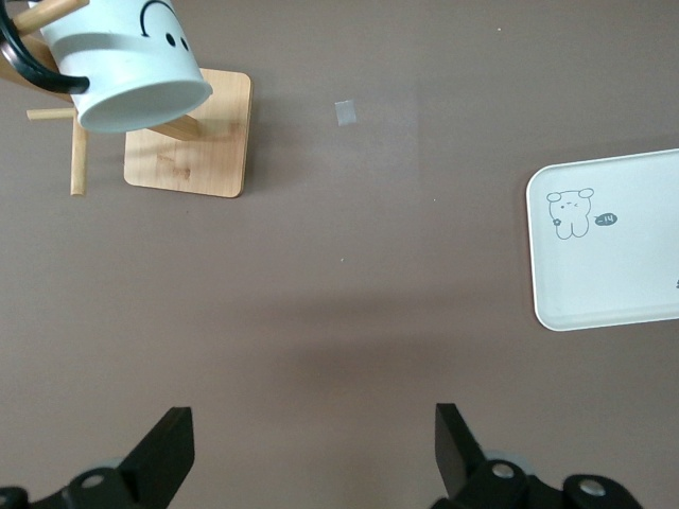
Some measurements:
pre-approach end effector alignment for the cup (millimeters; positive means right and down) ... (-129, -183)
the black loop handle side relative to gripper (left/right) ... left
approach-axis distance from the gripper tips to the cup (millimeters) ... 108
vertical aim offset for the black loop handle, gripper frame (millimeters; count down as positive) ... -160
